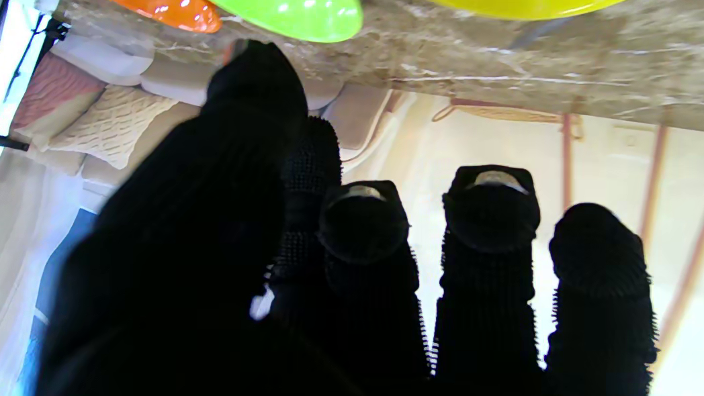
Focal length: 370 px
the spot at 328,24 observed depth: 12 inches.
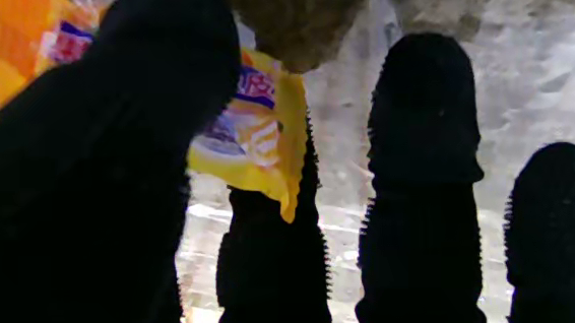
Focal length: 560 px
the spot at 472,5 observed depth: 4 inches.
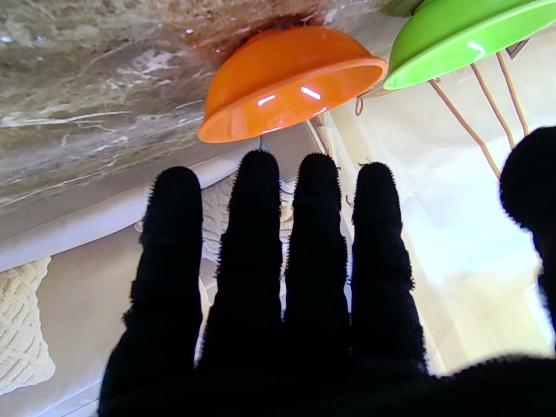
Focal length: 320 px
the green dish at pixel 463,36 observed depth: 8 inches.
